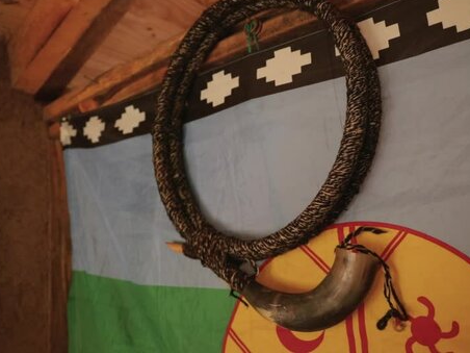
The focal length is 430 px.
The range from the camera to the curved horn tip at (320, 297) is 73.4 cm.
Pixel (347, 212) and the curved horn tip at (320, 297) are 16.2 cm apart.
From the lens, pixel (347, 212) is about 79.9 cm away.
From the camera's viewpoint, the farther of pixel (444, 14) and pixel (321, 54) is pixel (321, 54).
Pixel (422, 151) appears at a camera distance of 73.6 cm.
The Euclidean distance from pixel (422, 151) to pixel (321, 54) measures 27.4 cm.
